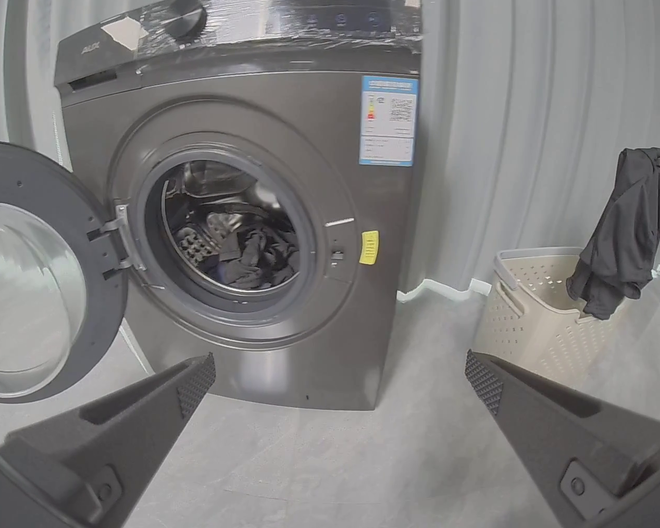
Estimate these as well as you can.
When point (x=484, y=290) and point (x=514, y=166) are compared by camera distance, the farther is point (x=484, y=290).
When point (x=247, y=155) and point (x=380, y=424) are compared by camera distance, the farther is point (x=380, y=424).
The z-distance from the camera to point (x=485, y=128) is 72.9cm.
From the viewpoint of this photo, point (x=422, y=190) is 82.1cm away.
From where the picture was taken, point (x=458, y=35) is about 62.4cm away.
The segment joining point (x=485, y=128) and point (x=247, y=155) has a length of 79.0cm.
